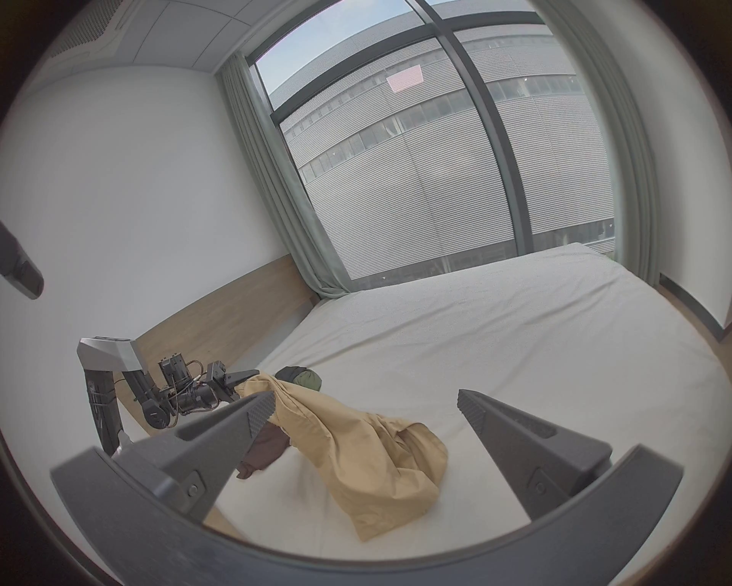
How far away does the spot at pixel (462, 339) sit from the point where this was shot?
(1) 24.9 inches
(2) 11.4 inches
1

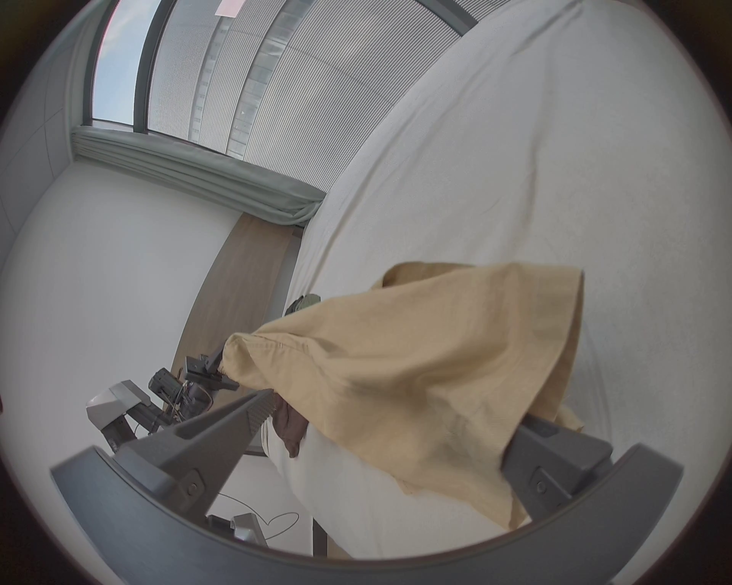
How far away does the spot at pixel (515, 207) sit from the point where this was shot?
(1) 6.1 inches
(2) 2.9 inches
1

